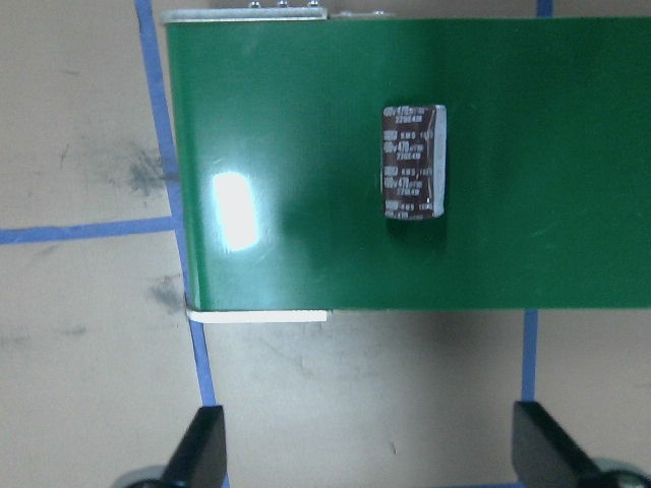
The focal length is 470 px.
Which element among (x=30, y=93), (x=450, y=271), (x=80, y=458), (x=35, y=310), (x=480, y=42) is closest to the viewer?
(x=480, y=42)

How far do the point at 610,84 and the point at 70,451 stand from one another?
0.448 m

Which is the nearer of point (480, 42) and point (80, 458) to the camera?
point (480, 42)

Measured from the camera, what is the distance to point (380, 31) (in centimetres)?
22.7

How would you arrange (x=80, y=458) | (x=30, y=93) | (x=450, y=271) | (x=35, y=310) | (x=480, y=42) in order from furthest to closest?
(x=80, y=458), (x=35, y=310), (x=30, y=93), (x=450, y=271), (x=480, y=42)

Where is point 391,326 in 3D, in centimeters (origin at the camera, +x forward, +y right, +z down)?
(34.3, 4.5, 6.1)

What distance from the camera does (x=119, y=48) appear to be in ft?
0.972

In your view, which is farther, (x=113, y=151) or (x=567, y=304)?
(x=113, y=151)

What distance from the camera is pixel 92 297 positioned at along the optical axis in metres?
0.340

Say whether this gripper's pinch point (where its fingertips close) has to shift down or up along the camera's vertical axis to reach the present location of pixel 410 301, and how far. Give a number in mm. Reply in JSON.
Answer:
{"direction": "up", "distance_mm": 26}

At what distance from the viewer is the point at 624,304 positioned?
0.258 meters

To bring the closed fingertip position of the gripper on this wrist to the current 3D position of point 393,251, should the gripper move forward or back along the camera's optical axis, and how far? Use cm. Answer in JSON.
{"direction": "forward", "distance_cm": 9.2}

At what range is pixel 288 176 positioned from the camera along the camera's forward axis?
0.244 m

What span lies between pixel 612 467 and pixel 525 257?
0.788ft

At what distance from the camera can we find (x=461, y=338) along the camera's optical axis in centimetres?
34.5

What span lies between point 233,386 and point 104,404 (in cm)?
10.2

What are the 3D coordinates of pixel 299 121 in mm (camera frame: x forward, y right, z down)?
(238, -15, -62)

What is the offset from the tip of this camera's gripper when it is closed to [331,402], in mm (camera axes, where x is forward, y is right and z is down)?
(199, -11, 63)

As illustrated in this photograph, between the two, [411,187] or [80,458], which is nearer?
[411,187]

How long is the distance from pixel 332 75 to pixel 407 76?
3.7 centimetres

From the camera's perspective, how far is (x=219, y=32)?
0.227 m

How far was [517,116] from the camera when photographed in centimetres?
23.7

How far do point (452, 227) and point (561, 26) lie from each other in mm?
110

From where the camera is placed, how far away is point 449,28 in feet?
0.746

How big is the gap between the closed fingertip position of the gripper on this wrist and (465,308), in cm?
11.9

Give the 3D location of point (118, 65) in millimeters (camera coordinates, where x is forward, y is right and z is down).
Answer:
(299, -135, -113)

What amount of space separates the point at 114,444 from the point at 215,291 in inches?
8.09
